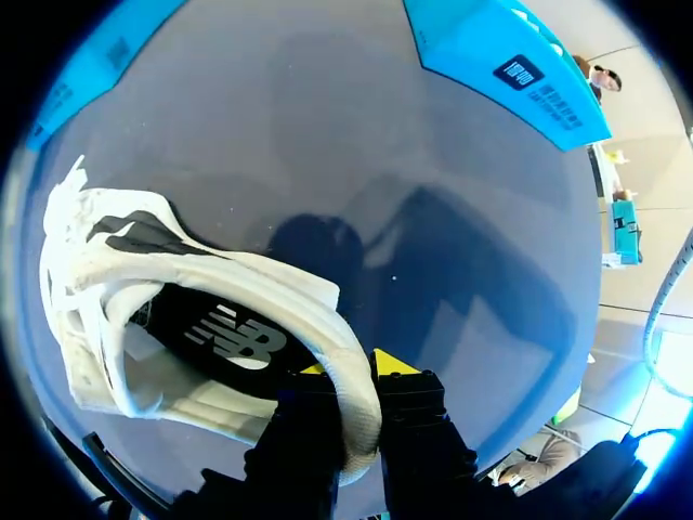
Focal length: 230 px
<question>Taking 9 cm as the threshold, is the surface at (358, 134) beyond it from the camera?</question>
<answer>yes</answer>
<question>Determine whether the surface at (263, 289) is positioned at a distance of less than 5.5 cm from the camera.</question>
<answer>no</answer>
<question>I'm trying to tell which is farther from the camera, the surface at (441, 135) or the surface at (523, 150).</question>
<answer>surface at (523, 150)</answer>
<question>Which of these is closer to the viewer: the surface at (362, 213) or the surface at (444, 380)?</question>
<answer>surface at (362, 213)</answer>
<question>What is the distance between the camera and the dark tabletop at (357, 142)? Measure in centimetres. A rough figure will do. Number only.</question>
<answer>17</answer>
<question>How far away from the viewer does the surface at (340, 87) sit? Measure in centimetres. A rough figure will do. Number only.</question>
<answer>16</answer>
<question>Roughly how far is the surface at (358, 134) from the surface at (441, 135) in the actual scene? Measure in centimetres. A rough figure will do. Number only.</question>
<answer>9</answer>
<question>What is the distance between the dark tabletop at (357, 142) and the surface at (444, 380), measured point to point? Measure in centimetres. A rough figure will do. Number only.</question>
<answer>24</answer>
